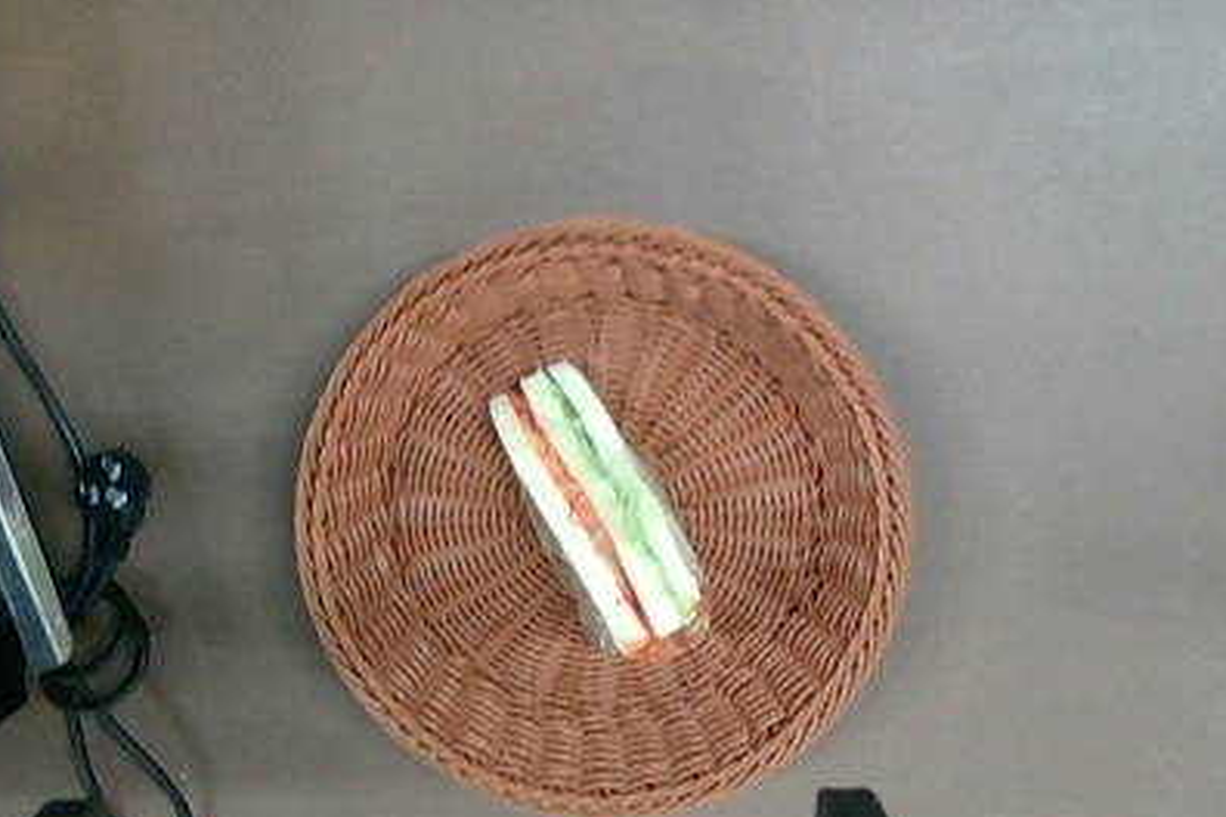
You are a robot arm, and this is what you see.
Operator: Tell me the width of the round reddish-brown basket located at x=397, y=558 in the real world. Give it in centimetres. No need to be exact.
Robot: 29 cm
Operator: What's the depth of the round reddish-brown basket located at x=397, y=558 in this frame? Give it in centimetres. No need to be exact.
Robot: 62 cm
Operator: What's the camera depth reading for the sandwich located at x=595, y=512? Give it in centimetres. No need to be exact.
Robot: 54 cm
